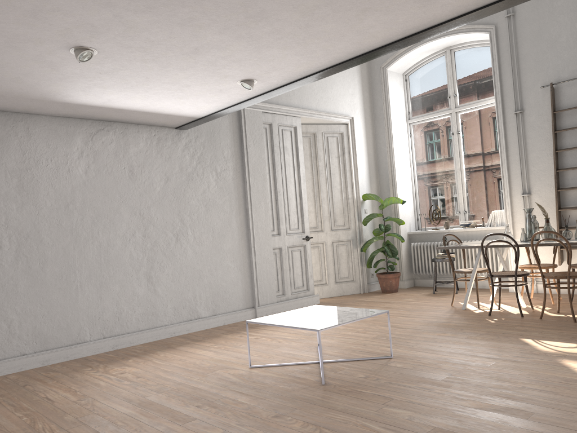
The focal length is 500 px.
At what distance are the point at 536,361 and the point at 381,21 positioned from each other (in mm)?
2709

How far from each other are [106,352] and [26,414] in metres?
1.79

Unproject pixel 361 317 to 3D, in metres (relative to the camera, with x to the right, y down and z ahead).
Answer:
(0.57, 0.76, 3.92)

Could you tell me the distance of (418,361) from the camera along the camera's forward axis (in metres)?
3.99

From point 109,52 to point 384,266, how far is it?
6.26 meters

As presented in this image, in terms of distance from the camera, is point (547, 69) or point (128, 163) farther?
point (547, 69)

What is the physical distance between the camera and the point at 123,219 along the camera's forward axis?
551cm

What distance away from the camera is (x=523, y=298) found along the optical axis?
6.52 metres

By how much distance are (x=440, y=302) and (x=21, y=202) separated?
5.16m

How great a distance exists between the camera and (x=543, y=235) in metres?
5.61

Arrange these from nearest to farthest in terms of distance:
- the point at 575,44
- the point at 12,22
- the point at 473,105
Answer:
the point at 12,22, the point at 575,44, the point at 473,105

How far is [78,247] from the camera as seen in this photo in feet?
16.9

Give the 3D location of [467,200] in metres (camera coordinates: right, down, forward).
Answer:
(2.90, -0.33, 8.11)

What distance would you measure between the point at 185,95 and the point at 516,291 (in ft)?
13.2

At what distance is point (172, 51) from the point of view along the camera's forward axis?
11.7ft

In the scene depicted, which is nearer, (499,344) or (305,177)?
(499,344)

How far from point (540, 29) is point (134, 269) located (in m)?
6.08

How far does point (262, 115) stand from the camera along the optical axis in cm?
700

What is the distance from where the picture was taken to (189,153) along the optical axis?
6141mm

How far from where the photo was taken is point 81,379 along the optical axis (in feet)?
13.9

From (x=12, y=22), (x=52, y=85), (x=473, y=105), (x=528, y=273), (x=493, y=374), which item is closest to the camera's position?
(x=12, y=22)

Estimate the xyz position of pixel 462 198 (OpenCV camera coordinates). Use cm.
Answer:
(284, -37, 813)

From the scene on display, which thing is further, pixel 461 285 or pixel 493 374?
pixel 461 285
